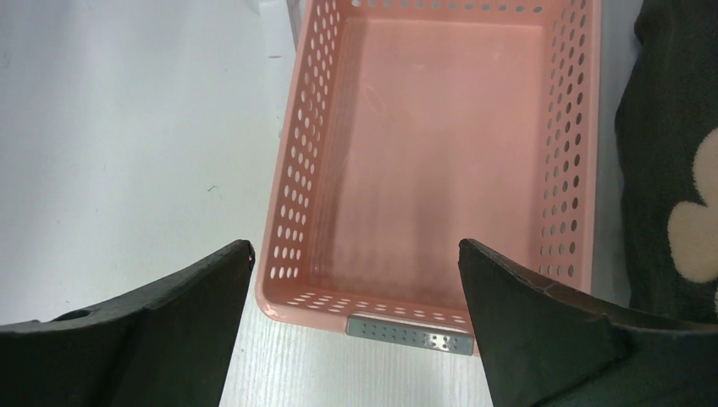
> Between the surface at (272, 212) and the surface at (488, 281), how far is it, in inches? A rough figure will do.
~7 in
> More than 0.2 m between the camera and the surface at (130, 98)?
yes
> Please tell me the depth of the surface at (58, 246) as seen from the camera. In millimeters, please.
~363 mm
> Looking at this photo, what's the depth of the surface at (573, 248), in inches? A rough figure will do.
~9 in
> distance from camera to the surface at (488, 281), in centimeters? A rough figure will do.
~12 cm
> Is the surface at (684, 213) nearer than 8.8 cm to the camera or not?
no
